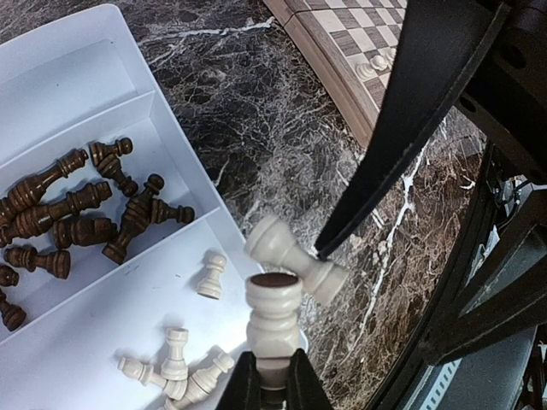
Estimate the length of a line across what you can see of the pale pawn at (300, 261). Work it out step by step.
Actual span ≈ 3.2 cm
Endpoints: (252, 230), (341, 287)
Span in the image = √((341 - 252)² + (287 - 230)²) = 106 px
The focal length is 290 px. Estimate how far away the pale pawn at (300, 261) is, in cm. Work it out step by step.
Depth = focal length × actual span / span in the image = 290 × 3.2 / 106 = 8.8 cm
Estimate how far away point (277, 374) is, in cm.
7.8
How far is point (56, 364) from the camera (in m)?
0.128
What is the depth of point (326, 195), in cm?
23.6
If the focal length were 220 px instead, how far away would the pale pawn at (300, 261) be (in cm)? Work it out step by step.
Depth = focal length × actual span / span in the image = 220 × 3.2 / 106 = 6.6 cm
